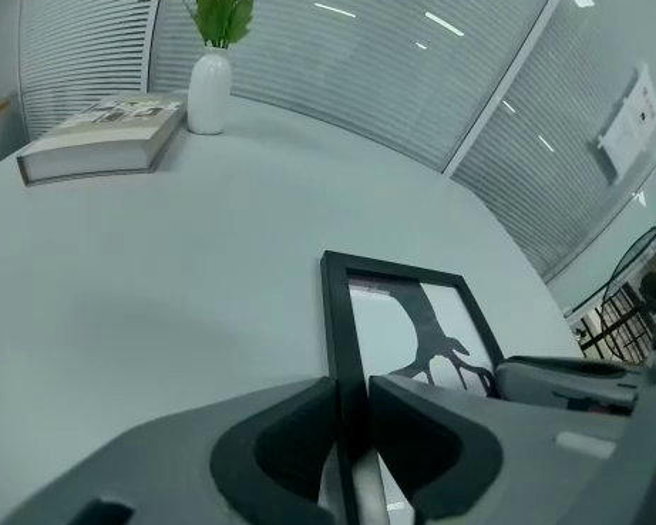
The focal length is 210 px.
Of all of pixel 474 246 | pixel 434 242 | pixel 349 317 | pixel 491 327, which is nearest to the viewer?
pixel 349 317

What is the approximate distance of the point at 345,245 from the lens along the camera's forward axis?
0.648ft

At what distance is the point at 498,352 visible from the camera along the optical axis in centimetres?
13.1

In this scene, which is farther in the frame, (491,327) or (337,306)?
(491,327)

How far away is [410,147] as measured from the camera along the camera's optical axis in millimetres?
615

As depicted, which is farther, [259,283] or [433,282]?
[433,282]

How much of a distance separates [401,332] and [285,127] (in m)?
0.457

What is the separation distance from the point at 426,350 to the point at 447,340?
0.022m

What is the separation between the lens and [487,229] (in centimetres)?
38.8

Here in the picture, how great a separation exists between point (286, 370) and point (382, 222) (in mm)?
198

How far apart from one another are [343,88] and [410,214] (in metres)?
0.489

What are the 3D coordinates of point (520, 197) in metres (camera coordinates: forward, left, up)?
(0.664, -0.774, 0.283)

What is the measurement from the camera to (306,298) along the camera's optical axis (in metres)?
0.146

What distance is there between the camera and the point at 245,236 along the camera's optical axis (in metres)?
0.168

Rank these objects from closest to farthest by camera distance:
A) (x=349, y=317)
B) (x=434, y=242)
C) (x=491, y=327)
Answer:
(x=349, y=317) < (x=491, y=327) < (x=434, y=242)

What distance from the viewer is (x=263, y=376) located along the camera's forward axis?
103 millimetres

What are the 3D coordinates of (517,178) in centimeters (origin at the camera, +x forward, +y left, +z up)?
(61.5, -71.2, 33.7)

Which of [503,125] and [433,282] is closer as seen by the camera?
[433,282]

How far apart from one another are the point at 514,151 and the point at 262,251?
2.918ft

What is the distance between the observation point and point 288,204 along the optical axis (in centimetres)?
21.7

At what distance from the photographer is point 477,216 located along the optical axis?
1.401 ft

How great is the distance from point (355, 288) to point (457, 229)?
10.69 inches

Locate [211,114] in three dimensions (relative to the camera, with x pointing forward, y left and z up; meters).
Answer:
(0.265, 0.174, 0.216)
